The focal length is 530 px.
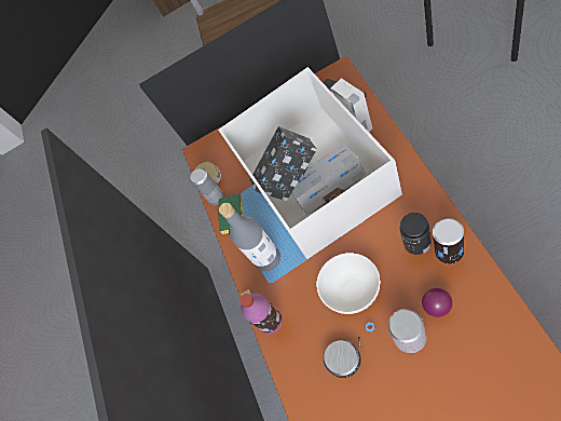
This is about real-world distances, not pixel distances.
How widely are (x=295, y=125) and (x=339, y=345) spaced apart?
0.691m

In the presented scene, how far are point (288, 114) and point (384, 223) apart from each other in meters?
0.439

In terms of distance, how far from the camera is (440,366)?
1190mm

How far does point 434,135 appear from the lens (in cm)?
235.8

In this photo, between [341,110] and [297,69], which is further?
[297,69]

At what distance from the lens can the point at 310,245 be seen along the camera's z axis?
4.460 ft

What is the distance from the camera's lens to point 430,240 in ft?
4.284

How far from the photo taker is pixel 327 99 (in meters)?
1.479

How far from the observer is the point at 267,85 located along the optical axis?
1841 mm

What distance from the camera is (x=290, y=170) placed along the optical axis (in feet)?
4.452

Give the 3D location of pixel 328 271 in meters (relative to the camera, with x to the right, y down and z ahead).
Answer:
(0.120, 0.153, 1.334)

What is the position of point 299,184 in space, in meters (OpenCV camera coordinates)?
(0.050, -0.070, 1.423)

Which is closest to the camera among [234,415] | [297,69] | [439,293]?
[439,293]

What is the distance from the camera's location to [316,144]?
1.562m

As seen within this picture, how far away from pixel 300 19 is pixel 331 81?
0.735ft

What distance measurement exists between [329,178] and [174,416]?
0.722 m

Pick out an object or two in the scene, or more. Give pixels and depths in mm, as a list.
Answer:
- box (353, 102): 1391 mm
- jar (415, 233): 1232 mm
- bottle (250, 239): 1262 mm

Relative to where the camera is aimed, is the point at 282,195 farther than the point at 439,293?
Yes
